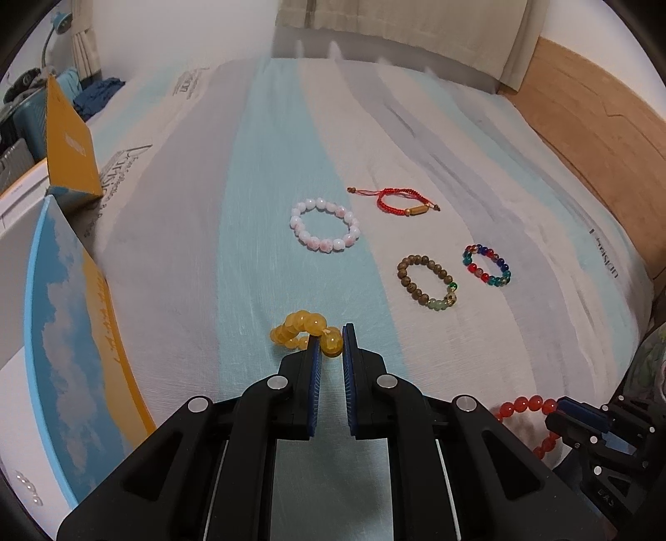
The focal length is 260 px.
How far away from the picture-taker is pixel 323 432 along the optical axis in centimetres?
15.3

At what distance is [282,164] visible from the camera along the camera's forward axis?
1.077ft

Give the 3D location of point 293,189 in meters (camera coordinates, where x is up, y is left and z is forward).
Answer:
(0.099, 0.045, 0.292)

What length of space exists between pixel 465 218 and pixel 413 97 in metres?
0.62

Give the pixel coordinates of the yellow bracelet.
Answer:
(299, 327)

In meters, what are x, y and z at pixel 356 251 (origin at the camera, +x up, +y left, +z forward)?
(0.021, -0.024, 0.245)

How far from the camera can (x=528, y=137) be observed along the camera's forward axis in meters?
0.74

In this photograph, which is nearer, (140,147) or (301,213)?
(301,213)

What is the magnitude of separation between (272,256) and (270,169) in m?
0.15

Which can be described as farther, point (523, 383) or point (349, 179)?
point (349, 179)

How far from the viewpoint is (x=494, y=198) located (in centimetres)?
36.4

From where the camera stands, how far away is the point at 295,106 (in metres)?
0.48

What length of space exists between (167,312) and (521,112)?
1.59 m

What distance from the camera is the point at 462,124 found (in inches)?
24.14

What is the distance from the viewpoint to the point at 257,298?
8.02 inches

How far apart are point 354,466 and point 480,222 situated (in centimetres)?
33.1

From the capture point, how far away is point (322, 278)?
0.22 metres

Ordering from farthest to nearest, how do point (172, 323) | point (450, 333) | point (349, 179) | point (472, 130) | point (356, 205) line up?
1. point (472, 130)
2. point (349, 179)
3. point (356, 205)
4. point (450, 333)
5. point (172, 323)
